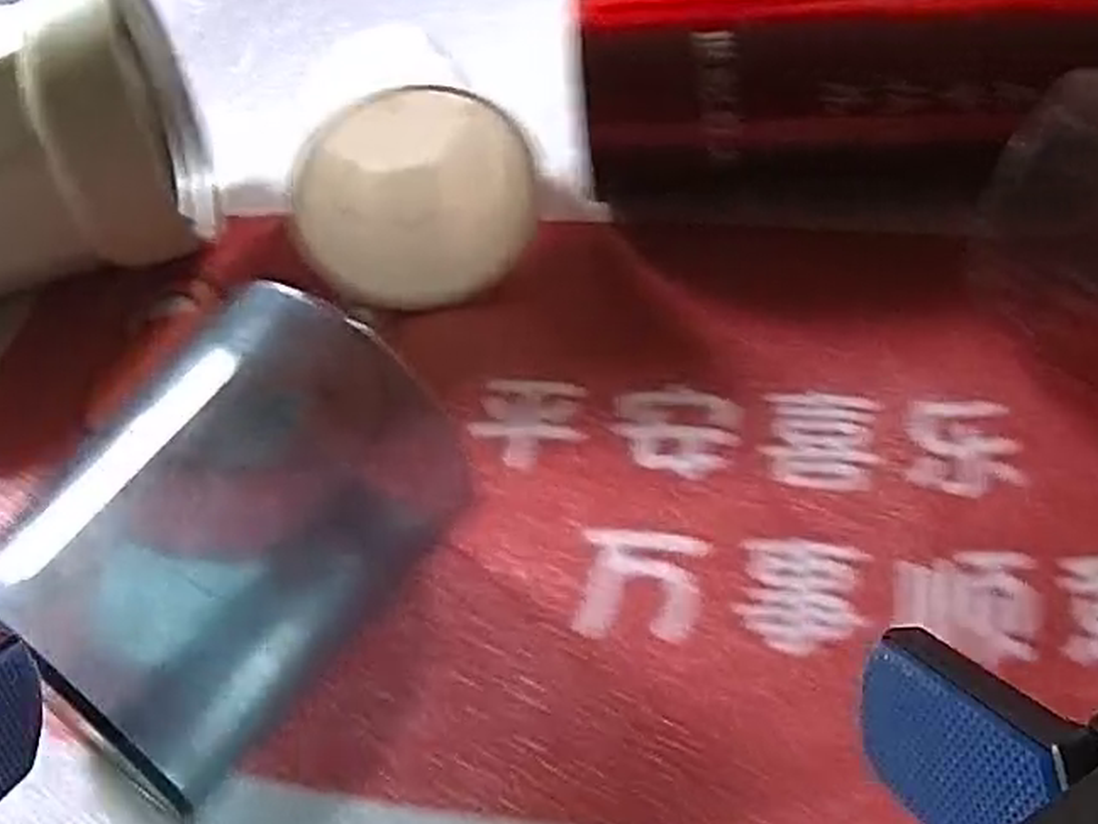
[request] Is the blue cup small enough across to fit a 1 inch opening?
(A) No
(B) Yes
[reply] A
[request] I want to know how far the blue cup is from the camera.
(A) 8.5 inches
(B) 4.5 inches
[reply] A
